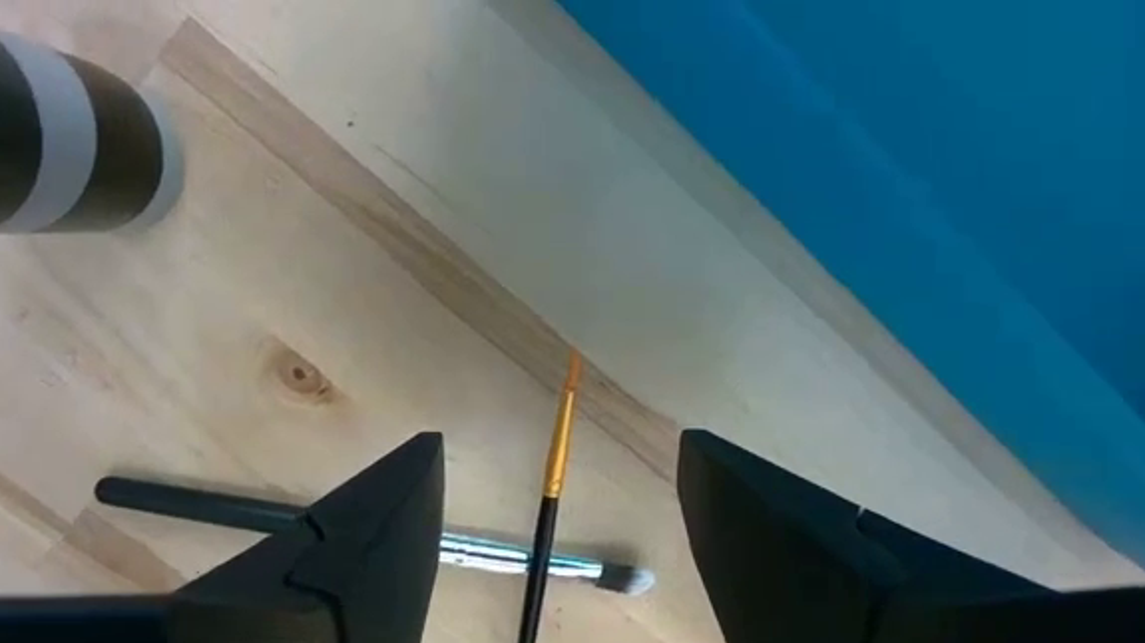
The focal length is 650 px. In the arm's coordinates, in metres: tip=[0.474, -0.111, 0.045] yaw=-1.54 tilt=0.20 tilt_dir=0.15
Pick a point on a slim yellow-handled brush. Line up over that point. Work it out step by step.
Slim yellow-handled brush: at (560, 448)
Spot straight below the gripper: (562, 399)
Gap right in the picture ≈ 0.000 m
Gap up in the picture ≈ -0.012 m
Picture right, in the arm's axes = (cos(yaw), sin(yaw)) = (cos(-1.54), sin(-1.54)) = (0.031, -1.000)
Picture up, in the arm's axes = (-sin(yaw), cos(yaw)) = (1.000, 0.031)
Move = gap right × picture right + gap up × picture up = 0.000 × (0.031, -1.000) + (-0.012) × (1.000, 0.031) = (-0.012, 0.000) m
Goal = tip + move = (0.474, -0.111) + (-0.012, 0.000) = (0.462, -0.111) m
Distance to move = √((-0.012)² + 0.000²) = 0.012 m
Lined up to begin with (within 0.02 m)? 0.012 < 0.02, so yes
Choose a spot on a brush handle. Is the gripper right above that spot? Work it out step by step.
Brush handle: at (542, 550)
Spot straight below the gripper: (562, 399)
Gap right in the picture ≈ -0.004 m
Gap up in the picture ≈ -0.038 m
Picture right, in the arm's axes = (cos(yaw), sin(yaw)) = (cos(-1.54), sin(-1.54)) = (0.031, -1.000)
Picture up, in the arm's axes = (-sin(yaw), cos(yaw)) = (1.000, 0.031)
Move = gap right × picture right + gap up × picture up = -0.004 × (0.031, -1.000) + (-0.038) × (1.000, 0.031) = (-0.038, 0.003) m
Goal = tip + move = (0.474, -0.111) + (-0.038, 0.003) = (0.436, -0.108) m
Distance to move = √((-0.038)² + 0.003²) = 0.038 m
Lined up (within 0.02 m)? 0.038 ≥ 0.02, so no
